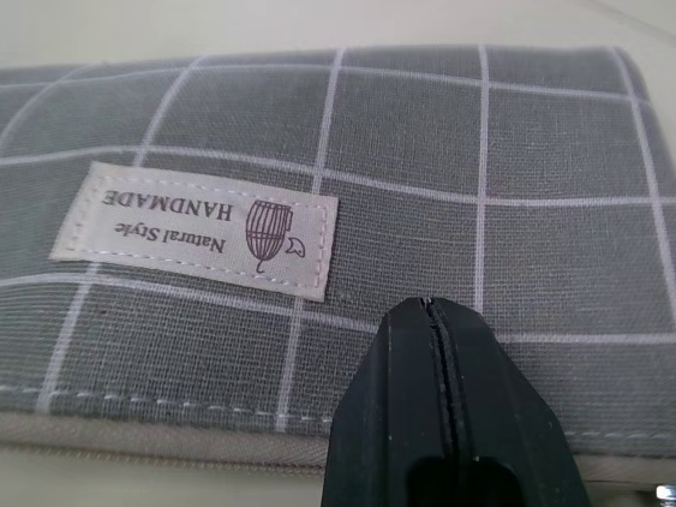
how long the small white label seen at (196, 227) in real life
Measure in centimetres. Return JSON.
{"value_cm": 5.9}

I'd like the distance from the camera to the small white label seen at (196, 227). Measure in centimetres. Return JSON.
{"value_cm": 10.2}

